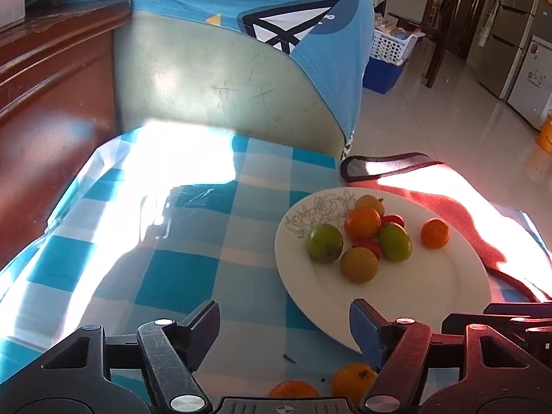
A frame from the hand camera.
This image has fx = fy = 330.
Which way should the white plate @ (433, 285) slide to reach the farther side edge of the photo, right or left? Left
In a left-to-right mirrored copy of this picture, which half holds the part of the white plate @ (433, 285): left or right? Left
